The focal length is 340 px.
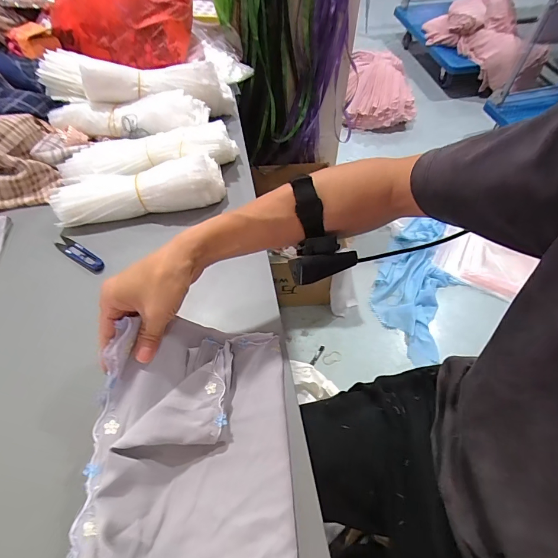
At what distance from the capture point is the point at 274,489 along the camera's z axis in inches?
13.37

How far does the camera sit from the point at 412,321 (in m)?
1.214

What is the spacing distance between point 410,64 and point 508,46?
0.602 metres

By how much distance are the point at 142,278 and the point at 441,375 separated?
0.411 metres

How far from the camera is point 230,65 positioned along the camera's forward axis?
0.782 metres

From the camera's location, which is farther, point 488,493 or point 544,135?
point 488,493

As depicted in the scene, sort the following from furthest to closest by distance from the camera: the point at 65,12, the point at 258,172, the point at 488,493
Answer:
the point at 258,172, the point at 65,12, the point at 488,493

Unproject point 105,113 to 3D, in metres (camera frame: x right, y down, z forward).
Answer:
(-0.309, -0.294, 0.614)

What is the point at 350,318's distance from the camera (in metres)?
1.219

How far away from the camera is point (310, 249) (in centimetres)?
35.1

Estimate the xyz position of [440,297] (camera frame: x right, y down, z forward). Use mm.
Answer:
(591, 66, 1266)

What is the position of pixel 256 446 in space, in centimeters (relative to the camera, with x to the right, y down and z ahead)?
(-2.4, 17.7, 36.5)

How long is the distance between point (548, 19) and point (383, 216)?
1.877m

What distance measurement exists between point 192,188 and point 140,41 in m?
0.450

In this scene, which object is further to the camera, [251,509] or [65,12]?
[65,12]

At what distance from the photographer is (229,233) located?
0.338m

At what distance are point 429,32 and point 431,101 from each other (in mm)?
644

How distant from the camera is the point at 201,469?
35.3 cm

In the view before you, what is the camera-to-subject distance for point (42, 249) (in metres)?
0.522

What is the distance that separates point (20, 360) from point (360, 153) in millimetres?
1716

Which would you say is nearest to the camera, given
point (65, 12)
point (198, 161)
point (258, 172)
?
point (198, 161)

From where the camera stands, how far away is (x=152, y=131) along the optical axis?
0.617m

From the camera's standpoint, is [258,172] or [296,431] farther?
[258,172]
